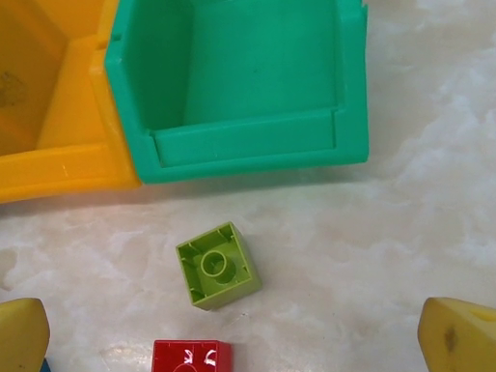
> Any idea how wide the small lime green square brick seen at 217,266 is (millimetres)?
My estimate is 33 mm.
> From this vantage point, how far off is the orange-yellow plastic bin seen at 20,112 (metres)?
It's 0.273 m away.
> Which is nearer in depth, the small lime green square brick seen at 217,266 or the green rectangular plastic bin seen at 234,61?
The small lime green square brick is nearer the lens.
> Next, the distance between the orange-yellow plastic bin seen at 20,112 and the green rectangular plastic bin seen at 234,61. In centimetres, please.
It's about 15.9 cm.
